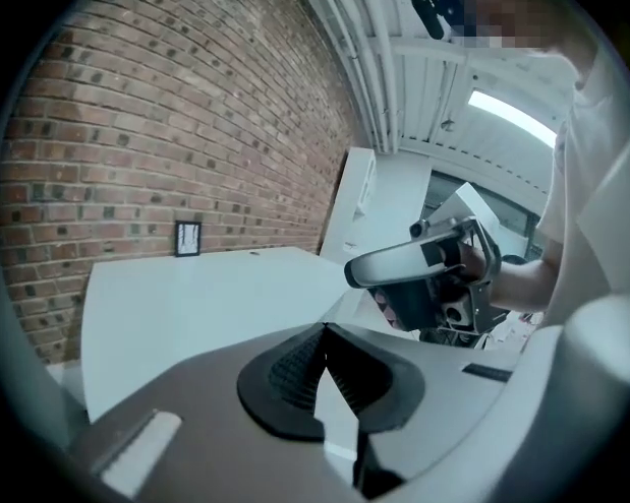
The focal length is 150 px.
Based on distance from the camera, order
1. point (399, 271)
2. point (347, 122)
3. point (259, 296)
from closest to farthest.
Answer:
point (399, 271), point (259, 296), point (347, 122)

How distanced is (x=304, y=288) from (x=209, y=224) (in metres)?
0.536

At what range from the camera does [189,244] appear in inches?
22.30

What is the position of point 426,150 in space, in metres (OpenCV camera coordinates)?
(1.983, -1.796, 2.043)

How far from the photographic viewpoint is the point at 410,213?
235.1 cm

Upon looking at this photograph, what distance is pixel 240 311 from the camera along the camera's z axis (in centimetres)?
39.0

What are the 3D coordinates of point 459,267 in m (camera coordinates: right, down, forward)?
(0.134, 0.016, 0.110)

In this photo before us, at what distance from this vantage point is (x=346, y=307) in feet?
5.525

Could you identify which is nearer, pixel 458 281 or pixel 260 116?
pixel 458 281

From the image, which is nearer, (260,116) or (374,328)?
(260,116)

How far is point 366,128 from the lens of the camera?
6.129 feet

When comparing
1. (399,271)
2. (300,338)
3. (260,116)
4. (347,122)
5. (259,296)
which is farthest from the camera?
(347,122)

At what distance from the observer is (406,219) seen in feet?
7.818

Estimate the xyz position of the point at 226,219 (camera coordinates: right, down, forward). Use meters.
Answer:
(-0.452, -0.159, 0.719)

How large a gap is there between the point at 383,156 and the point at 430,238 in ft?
10.212

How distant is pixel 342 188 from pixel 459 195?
163.5 cm

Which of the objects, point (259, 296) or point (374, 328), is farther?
point (374, 328)

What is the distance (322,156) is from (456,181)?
9.477 feet

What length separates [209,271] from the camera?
0.522 meters

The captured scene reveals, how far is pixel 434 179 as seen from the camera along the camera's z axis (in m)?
2.329

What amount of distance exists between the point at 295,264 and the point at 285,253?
0.619 feet

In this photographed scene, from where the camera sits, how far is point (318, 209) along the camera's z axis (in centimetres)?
152.0

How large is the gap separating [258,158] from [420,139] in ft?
9.784
